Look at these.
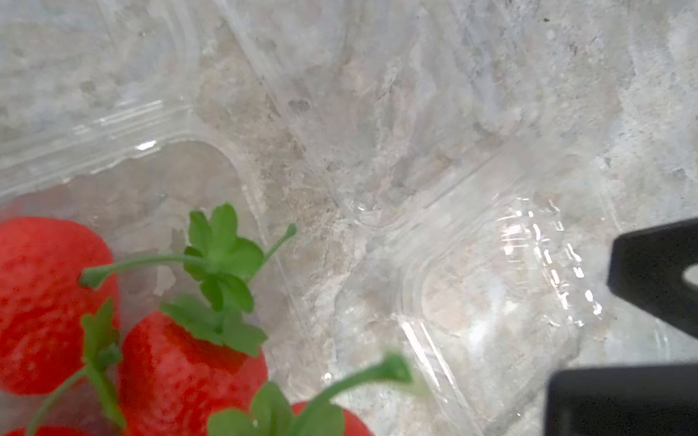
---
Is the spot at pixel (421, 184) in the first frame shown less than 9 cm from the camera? no
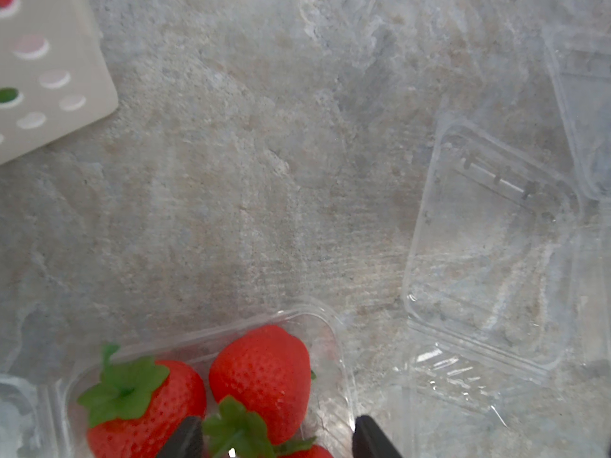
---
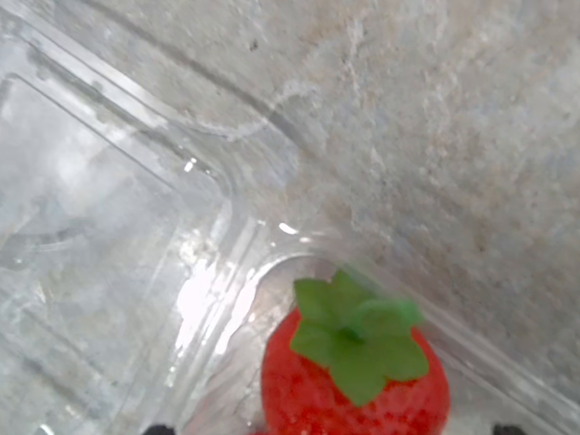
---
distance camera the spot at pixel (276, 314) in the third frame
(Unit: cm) 14.3 cm
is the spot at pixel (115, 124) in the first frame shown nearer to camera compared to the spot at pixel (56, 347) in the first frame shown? no
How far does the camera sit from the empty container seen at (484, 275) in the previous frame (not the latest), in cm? 18.9 cm
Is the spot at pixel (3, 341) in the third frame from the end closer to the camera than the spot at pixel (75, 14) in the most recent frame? yes
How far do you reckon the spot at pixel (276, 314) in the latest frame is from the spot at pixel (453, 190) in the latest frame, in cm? 5.6 cm
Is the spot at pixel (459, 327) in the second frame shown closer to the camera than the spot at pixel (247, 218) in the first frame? no
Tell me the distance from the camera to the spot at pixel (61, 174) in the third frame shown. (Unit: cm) 15.9 cm
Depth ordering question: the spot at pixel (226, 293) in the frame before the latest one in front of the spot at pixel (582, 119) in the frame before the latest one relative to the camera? yes
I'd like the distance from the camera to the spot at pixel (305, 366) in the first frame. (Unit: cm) 14.9 cm
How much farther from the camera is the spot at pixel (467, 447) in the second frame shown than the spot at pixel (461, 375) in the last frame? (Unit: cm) 4.3 cm
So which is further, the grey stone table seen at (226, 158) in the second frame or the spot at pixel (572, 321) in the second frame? the spot at pixel (572, 321) in the second frame
